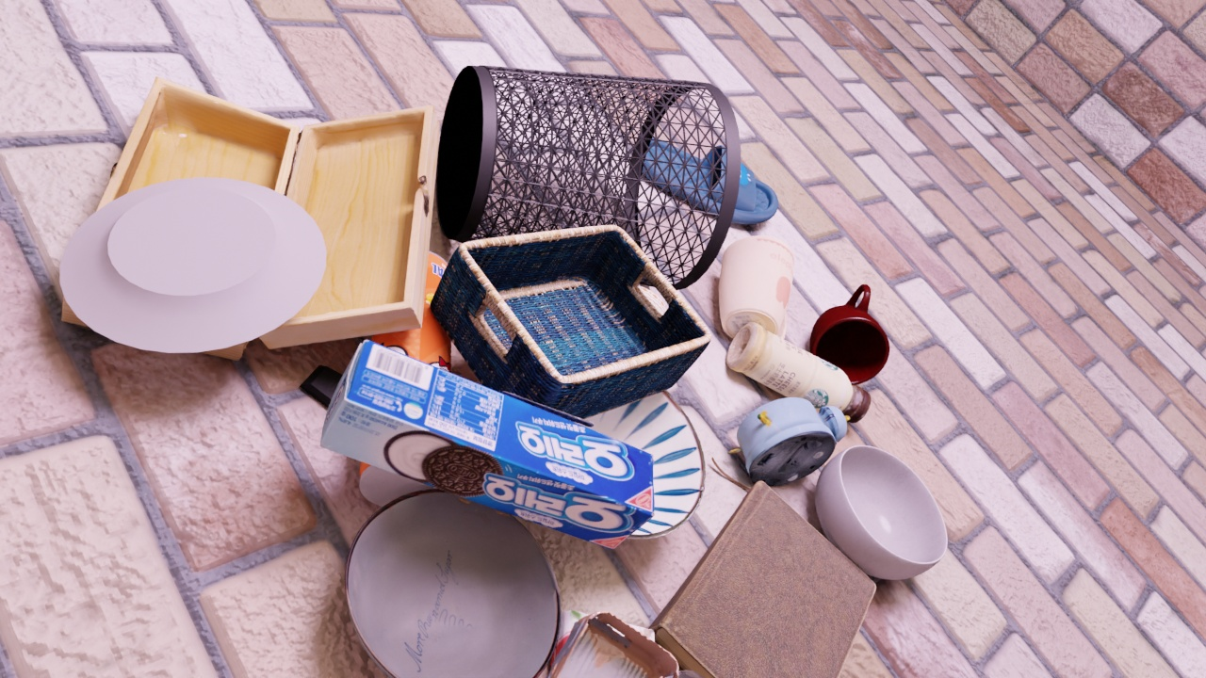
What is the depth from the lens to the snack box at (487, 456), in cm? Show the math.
Opposite edges: (333, 389), (653, 509)
Physical size parallel to the image plane ≈ 23.3 cm
Size in pixels = √((653 − 333)² + (509 − 389)²) = 342 px
Focal length ≈ 860 px
Depth = focal length × physical size ÷ size in pixels = 860 × 23.3 ÷ 342 = 58.6 cm
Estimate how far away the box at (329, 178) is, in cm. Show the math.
Opposite edges: (98, 204), (434, 204)
Physical size parallel to the image plane ≈ 27.4 cm
Size in pixels = 434 − 98 = 336 px
Depth = focal length × physical size ÷ size in pixels = 860 × 27.4 ÷ 336 = 70.1 cm
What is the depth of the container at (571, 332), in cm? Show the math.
Opposite edges: (438, 320), (702, 322)
Physical size parallel to the image plane ≈ 21.4 cm
Size in pixels = √((702 − 438)² + (322 − 320)²) = 264 px
Depth = focal length × physical size ÷ size in pixels = 860 × 21.4 ÷ 264 = 69.7 cm
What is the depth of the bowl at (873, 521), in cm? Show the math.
Opposite edges: (827, 462), (938, 561)
Physical size parallel to the image plane ≈ 14.6 cm
Size in pixels = √((938 − 827)² + (561 − 462)²) = 149 px
Depth = focal length × physical size ÷ size in pixels = 860 × 14.6 ÷ 149 = 84.3 cm
